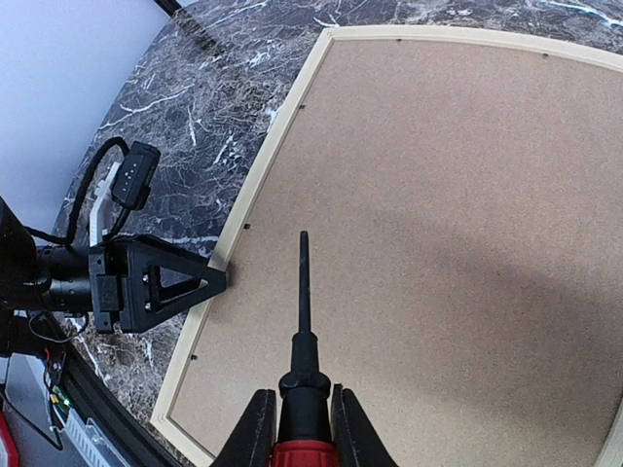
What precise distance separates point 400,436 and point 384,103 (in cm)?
26.7

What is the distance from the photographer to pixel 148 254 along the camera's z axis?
0.222m

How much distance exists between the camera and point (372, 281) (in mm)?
231

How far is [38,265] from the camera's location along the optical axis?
211mm

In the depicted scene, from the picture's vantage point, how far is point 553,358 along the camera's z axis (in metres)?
0.157

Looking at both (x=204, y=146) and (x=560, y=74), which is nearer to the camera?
(x=560, y=74)

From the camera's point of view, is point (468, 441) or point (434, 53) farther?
point (434, 53)

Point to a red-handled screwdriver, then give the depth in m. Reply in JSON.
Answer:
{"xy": [304, 322], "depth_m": 0.119}

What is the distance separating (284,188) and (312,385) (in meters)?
0.224

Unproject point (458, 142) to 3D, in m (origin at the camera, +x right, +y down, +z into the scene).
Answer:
(0.122, -0.071, 0.234)

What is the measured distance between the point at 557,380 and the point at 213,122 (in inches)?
16.70

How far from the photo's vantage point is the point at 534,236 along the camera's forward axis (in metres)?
0.186

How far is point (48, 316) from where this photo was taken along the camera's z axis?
0.440 meters

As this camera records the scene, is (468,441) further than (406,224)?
No

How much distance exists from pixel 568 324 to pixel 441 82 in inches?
8.72

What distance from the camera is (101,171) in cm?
49.9

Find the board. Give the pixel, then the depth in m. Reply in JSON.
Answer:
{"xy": [458, 244], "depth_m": 0.211}

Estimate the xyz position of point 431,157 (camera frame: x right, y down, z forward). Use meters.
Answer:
(0.100, -0.060, 0.241)

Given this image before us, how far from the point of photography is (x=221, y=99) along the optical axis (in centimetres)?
39.7
